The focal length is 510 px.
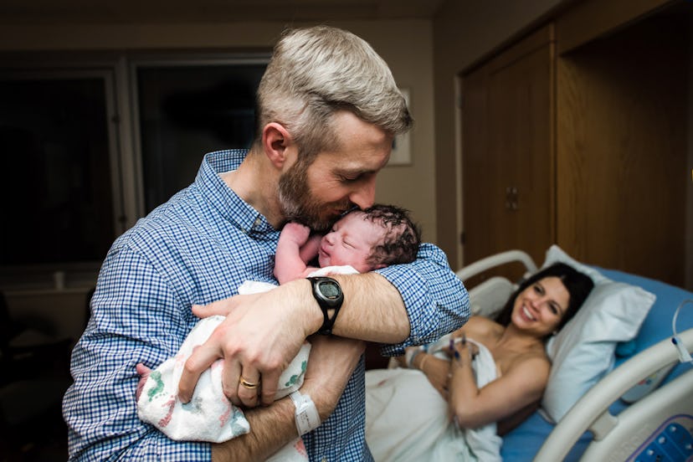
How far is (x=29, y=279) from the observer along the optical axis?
4230 millimetres

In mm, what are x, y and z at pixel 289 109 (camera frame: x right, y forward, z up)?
(-109, 964, 231)

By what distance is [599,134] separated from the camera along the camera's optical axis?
225 cm

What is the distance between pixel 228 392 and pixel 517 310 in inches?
58.9

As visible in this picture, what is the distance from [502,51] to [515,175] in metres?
0.70

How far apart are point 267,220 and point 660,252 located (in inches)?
84.7

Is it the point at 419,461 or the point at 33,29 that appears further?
the point at 33,29

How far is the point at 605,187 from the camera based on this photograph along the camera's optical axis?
228 centimetres

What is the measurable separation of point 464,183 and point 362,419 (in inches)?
110

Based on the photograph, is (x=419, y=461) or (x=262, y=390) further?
(x=419, y=461)

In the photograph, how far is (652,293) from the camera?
176 centimetres

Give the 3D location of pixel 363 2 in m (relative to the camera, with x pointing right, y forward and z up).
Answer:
(0.12, 3.63, 1.63)

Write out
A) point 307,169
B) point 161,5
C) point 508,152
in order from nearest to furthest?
point 307,169 → point 508,152 → point 161,5

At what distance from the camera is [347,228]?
1.09 m

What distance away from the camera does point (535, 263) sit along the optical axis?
256cm

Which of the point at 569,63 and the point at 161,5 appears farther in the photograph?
the point at 161,5

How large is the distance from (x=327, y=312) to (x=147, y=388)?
10.9 inches

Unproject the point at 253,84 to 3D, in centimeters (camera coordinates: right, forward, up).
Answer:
(-77, 422, 122)

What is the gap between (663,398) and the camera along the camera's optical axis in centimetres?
125

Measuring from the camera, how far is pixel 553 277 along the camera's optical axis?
1940 millimetres

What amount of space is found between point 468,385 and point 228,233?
1107mm

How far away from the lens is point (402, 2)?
366cm

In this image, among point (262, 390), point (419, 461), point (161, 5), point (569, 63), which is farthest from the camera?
point (161, 5)
